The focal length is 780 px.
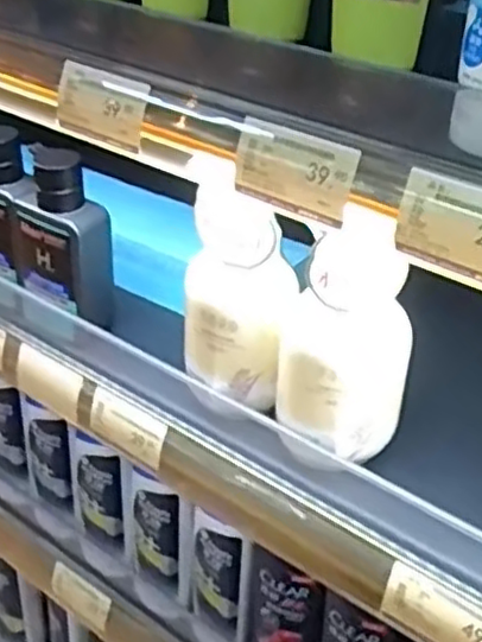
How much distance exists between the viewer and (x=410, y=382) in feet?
1.547

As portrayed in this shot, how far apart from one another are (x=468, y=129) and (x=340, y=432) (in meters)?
0.199

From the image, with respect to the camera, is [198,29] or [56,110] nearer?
[198,29]

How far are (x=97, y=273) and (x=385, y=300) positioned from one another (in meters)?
0.224

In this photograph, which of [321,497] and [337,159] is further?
[321,497]

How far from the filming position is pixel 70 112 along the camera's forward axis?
1.453 feet

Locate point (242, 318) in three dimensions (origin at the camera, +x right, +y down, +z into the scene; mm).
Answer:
(1, -2, 465)

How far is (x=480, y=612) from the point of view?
0.427 meters

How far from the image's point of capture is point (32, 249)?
21.90 inches

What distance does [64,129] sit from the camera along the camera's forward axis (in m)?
0.449

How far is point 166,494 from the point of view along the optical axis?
0.591 metres

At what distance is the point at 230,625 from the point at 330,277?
0.332 meters

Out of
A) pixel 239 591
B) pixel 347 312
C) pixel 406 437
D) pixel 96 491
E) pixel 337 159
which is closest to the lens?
pixel 337 159

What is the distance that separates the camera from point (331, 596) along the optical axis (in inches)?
20.24

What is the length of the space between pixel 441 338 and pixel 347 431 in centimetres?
7.6

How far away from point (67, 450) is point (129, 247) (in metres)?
0.178

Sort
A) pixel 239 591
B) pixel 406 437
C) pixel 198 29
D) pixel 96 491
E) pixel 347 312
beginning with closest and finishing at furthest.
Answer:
pixel 198 29, pixel 347 312, pixel 406 437, pixel 239 591, pixel 96 491

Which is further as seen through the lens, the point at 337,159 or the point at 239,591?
the point at 239,591

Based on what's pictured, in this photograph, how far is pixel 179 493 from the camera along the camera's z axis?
1.884ft

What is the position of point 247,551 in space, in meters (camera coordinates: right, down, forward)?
(0.005, 0.155, 0.552)

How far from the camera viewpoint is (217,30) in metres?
0.382

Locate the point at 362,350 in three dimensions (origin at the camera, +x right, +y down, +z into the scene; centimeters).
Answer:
(6.9, 1.6, 44.2)

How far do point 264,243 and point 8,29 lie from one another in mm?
204
